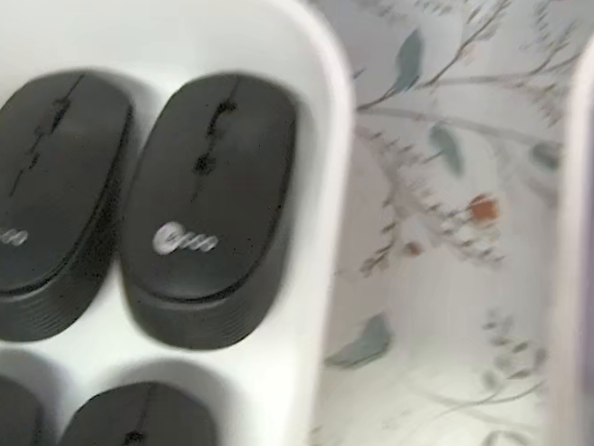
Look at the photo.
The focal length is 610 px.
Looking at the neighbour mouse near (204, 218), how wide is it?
0.060m
